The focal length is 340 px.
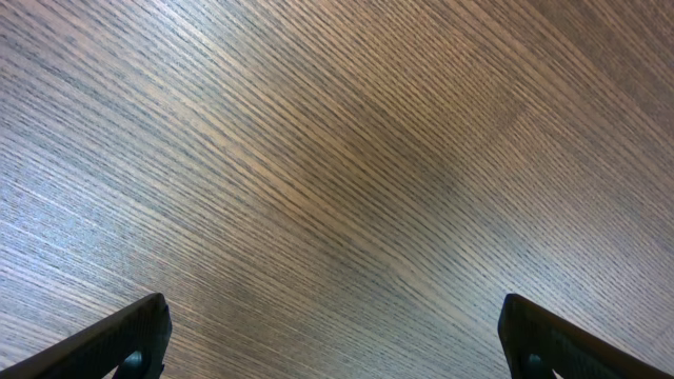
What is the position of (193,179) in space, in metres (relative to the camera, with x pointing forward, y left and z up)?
(0.139, 0.059, 0.004)

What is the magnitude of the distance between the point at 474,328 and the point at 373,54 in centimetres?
14.4

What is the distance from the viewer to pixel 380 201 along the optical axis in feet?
0.500

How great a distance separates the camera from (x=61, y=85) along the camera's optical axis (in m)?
0.124

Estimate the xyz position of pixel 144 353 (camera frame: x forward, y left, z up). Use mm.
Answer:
(84, 48, -40)

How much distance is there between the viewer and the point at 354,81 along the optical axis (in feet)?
0.454

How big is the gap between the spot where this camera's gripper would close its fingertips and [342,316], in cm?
7.3

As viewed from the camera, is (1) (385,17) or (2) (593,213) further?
(2) (593,213)

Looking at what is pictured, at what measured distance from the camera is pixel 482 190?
15.8 centimetres

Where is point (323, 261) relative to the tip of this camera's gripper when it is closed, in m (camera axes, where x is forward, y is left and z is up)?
(0.060, 0.005, 0.001)

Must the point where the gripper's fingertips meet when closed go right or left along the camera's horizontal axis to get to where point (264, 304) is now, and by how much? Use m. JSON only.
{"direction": "left", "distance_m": 0.032}

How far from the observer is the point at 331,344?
16.7 centimetres

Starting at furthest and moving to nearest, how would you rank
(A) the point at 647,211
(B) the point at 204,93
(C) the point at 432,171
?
(A) the point at 647,211
(C) the point at 432,171
(B) the point at 204,93

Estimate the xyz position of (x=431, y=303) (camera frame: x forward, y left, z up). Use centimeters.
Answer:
(16.9, -4.6, -5.6)

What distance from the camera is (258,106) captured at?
5.34 inches

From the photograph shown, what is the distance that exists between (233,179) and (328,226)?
0.045 metres

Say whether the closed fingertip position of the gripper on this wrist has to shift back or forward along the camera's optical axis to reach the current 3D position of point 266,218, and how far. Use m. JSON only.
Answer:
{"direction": "forward", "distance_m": 0.052}

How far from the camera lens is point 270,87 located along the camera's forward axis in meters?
0.135

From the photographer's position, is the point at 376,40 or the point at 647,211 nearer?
the point at 376,40

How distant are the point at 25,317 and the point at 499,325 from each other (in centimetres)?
18.4

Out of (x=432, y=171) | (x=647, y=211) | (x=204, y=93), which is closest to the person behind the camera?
(x=204, y=93)

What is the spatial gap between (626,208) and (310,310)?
0.547 feet

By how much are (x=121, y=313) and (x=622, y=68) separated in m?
0.212

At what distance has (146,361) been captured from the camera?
0.278ft

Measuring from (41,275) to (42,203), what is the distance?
3.1cm

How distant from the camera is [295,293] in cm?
15.7

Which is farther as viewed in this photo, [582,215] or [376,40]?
[582,215]
